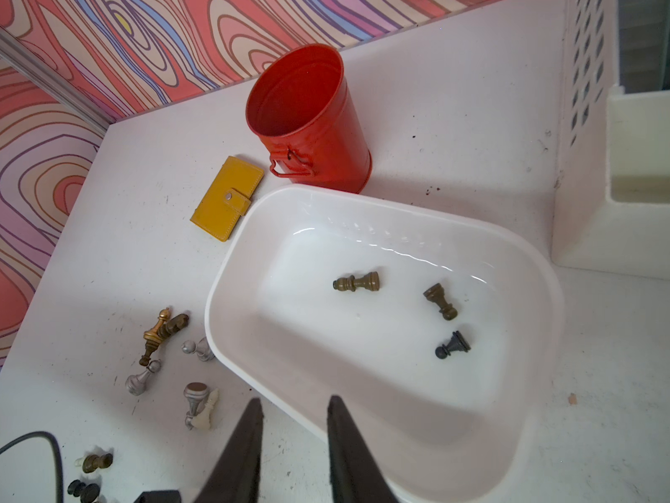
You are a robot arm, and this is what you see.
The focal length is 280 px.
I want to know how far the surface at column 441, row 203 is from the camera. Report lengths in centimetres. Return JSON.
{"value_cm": 29.1}
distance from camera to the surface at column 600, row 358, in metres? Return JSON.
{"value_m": 0.218}
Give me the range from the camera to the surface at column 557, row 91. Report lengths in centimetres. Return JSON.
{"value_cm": 29.4}
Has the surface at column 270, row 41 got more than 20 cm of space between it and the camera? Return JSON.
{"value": true}
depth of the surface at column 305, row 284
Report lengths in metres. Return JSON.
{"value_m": 0.303}
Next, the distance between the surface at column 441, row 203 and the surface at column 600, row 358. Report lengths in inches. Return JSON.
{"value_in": 6.0}
